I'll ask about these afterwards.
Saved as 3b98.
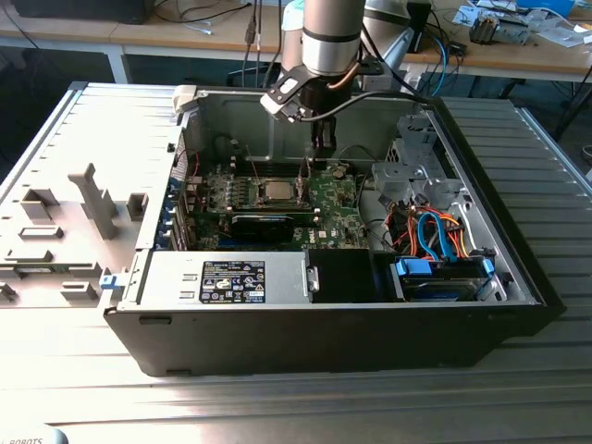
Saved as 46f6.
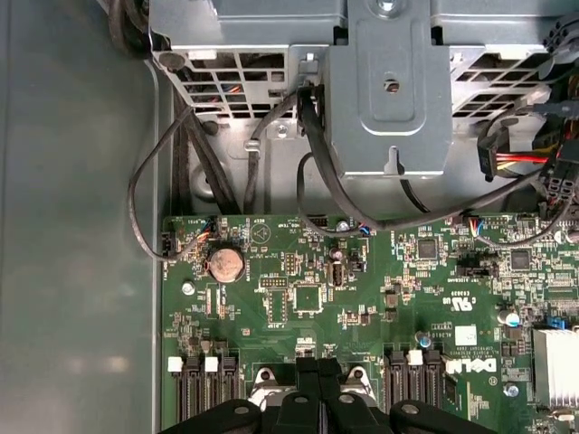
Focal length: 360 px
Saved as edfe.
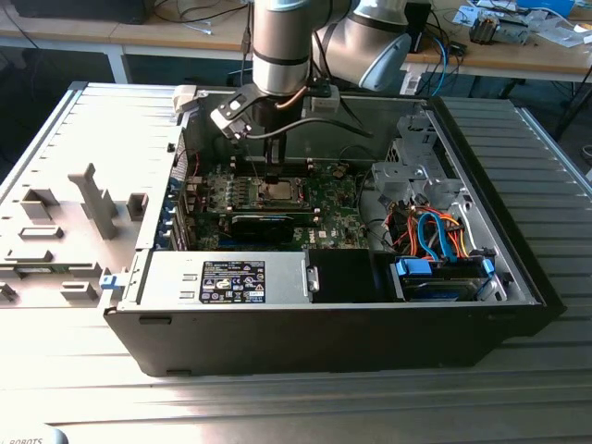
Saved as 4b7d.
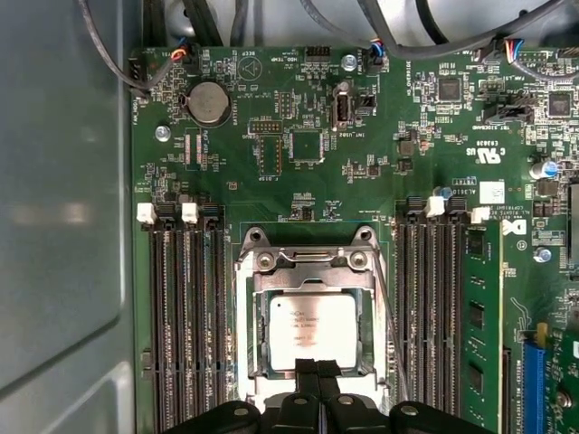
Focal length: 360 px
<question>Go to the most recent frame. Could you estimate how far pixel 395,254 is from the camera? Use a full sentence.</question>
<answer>Seen from the camera, pixel 395,254 lies at a depth of 18.3 centimetres.</answer>
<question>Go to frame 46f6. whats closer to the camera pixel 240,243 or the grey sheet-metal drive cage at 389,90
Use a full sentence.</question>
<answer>Weighing pixel 240,243 against the grey sheet-metal drive cage at 389,90 for camera distance, the nearer is the grey sheet-metal drive cage at 389,90.</answer>
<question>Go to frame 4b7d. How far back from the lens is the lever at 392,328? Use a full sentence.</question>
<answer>From the lens, the lever at 392,328 is about 18.2 centimetres away.</answer>
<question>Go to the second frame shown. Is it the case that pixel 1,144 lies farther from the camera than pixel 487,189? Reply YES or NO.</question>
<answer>NO</answer>
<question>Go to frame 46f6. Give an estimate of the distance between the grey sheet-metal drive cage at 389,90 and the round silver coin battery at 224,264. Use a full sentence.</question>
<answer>The distance from the grey sheet-metal drive cage at 389,90 to the round silver coin battery at 224,264 is 13.1 centimetres.</answer>
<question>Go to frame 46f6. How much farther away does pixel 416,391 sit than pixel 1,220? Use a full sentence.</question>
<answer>Pixel 416,391 is more remote from the camera than pixel 1,220 by 11.0 centimetres.</answer>
